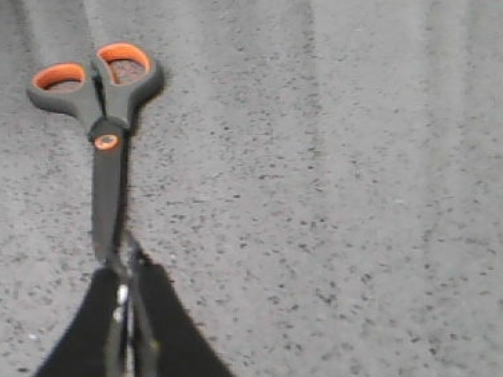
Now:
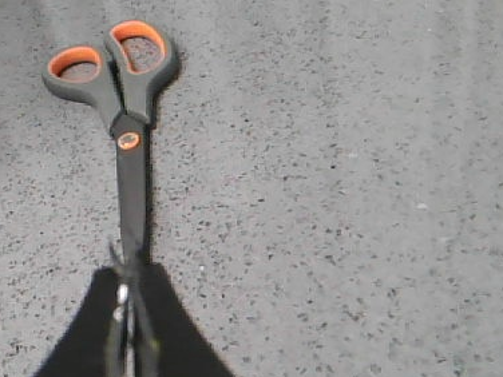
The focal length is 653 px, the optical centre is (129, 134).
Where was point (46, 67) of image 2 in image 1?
[31, 81]
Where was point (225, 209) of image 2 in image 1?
[200, 204]
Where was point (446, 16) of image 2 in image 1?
[425, 43]
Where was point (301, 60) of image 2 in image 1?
[283, 79]
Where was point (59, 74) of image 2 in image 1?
[43, 87]
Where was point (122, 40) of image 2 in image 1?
[109, 61]
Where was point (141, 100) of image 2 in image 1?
[122, 108]
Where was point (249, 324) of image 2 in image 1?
[218, 306]
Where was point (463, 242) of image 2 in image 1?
[440, 232]
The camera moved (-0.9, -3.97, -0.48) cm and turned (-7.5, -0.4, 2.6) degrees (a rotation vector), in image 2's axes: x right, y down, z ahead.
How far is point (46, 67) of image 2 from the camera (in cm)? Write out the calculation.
In image 1: (31, 81)
Lens distortion: small
Without the rotation = (31, 81) rotated by (7.5, 0.4, -2.6) degrees = (30, -2)
Disparity in y = -2 − 67 = -69 px
Pixels from centre = -2 − 134 = -136 px
Depth = (focal length × move down − pixels from centre × move ahead) ÷ disparity = (653 × (-3.97) − (-136) × (-0.48)) ÷ (-69) = (-2592.41 − 65.28) ÷ (-69) = -2657.69 ÷ (-69) = 38.5 cm
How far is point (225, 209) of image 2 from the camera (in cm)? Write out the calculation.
In image 1: (200, 204)
Lens distortion: small
Without the rotation = (200, 204) rotated by (7.5, 0.4, -2.6) degrees = (205, 115)
Disparity in y = 115 − 209 = -94 px
Pixels from centre = 115 − 134 = -19 px
Depth = (focal length × move down − pixels from centre × move ahead) ÷ disparity = (653 × (-3.97) − (-19) × (-0.48)) ÷ (-94) = (-2592.41 − 9.12) ÷ (-94) = -2601.53 ÷ (-94) = 27.7 cm
